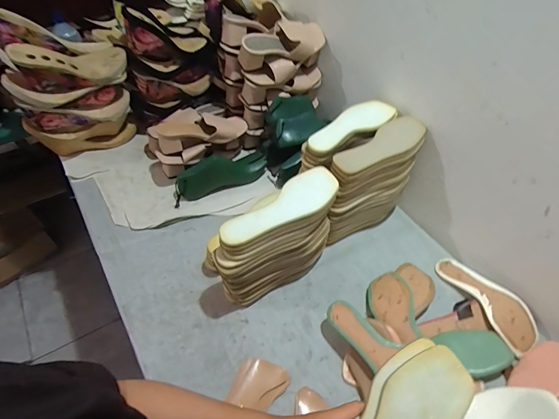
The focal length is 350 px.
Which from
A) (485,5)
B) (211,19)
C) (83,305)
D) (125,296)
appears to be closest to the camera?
(485,5)

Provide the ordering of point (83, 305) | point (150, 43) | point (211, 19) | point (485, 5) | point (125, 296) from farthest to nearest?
point (83, 305) > point (211, 19) > point (150, 43) > point (125, 296) > point (485, 5)

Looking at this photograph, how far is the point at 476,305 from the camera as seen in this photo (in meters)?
0.71

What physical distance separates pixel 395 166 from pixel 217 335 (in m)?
0.49

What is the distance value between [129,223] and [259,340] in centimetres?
41.4

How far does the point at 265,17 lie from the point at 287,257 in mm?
638

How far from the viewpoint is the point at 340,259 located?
801 mm

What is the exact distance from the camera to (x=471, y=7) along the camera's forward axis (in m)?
0.59

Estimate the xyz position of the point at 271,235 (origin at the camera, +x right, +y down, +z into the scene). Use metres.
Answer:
(-0.013, 0.045, 0.599)

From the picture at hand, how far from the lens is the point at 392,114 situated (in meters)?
0.78

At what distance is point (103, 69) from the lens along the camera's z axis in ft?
2.68

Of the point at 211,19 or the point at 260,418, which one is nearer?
the point at 260,418

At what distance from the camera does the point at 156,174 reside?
3.079ft

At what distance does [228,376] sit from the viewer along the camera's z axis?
2.000 feet

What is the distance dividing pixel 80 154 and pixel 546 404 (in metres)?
1.12

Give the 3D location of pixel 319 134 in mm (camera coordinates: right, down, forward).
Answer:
(84, -158, 727)

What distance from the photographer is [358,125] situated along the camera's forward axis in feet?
2.43

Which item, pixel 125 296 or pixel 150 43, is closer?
pixel 125 296

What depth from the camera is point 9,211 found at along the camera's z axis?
54.42 inches

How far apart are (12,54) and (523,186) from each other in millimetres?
978

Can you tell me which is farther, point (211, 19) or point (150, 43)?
point (211, 19)

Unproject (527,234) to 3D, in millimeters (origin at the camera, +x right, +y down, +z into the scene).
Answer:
(459, 46, 642)

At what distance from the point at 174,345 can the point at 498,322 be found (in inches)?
24.53
